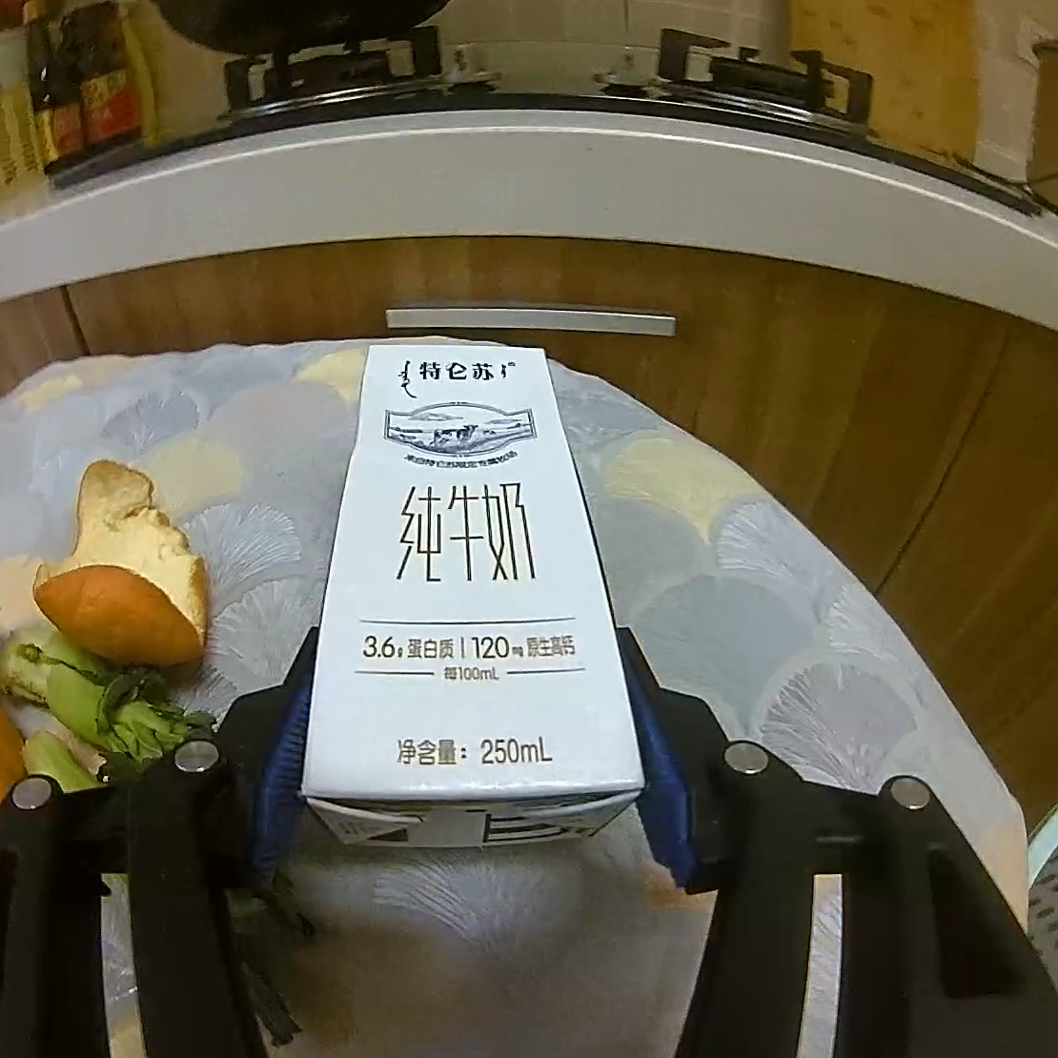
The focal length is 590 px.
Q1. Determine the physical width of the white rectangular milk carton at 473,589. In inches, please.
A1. It measures about 2.1 inches.

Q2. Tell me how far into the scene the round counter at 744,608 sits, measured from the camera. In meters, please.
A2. The depth is 0.168 meters.

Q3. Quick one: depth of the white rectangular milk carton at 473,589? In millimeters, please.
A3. The depth is 109 millimeters.

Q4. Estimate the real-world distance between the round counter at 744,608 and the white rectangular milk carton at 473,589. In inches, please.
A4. Around 4.1 inches, point to point.

